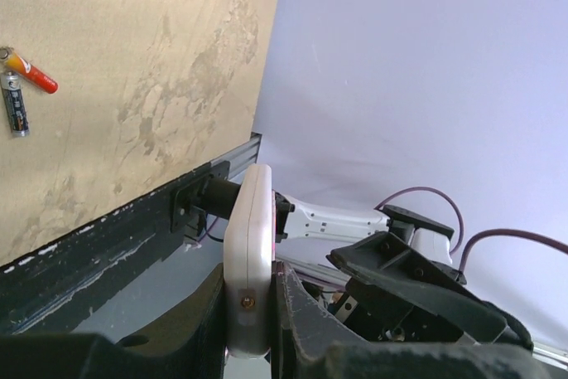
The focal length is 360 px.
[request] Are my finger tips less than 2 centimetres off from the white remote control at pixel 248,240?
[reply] no
